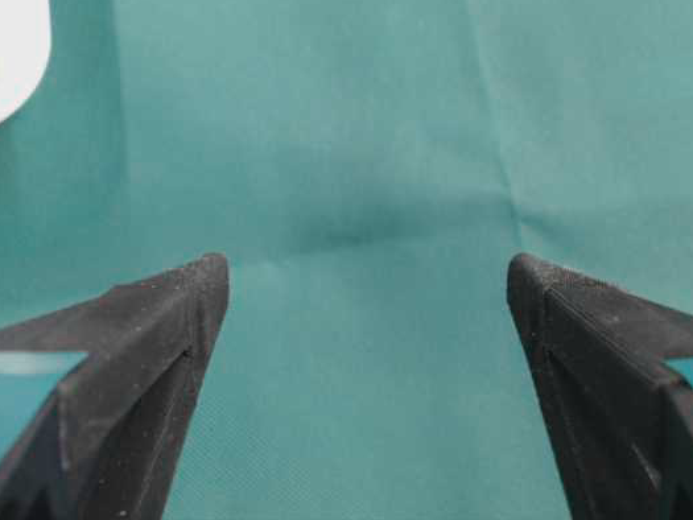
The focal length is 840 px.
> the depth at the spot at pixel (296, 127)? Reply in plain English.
I'd estimate 31.4 centimeters.
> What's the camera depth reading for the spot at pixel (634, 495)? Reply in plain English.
Its depth is about 12.4 centimeters.
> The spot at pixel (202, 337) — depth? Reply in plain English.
I'd estimate 15.1 centimeters.
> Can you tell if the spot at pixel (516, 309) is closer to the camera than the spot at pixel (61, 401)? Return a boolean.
False
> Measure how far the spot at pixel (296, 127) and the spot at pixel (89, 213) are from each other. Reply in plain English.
My estimate is 8.3 centimeters.
